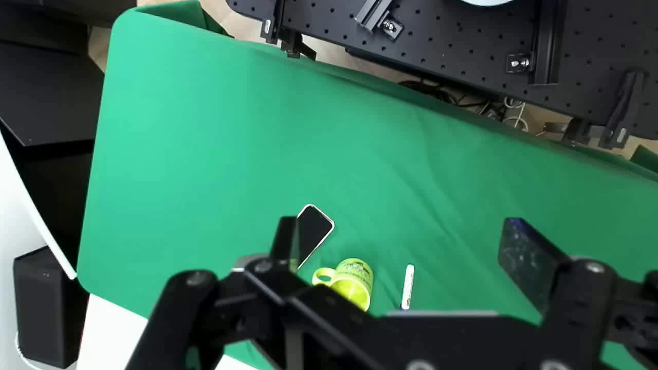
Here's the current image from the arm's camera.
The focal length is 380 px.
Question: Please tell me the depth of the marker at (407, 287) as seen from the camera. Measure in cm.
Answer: ~78.2 cm.

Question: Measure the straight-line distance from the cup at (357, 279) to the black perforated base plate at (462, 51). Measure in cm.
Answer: ~43.0 cm.

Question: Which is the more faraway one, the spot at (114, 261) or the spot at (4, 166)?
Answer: The spot at (4, 166).

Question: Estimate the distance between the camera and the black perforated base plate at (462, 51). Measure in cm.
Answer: ~53.0 cm.

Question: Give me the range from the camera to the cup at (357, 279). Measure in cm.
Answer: ~71.1 cm.

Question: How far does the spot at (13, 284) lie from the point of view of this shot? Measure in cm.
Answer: ~137.3 cm.

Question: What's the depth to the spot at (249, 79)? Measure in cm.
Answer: ~76.2 cm.

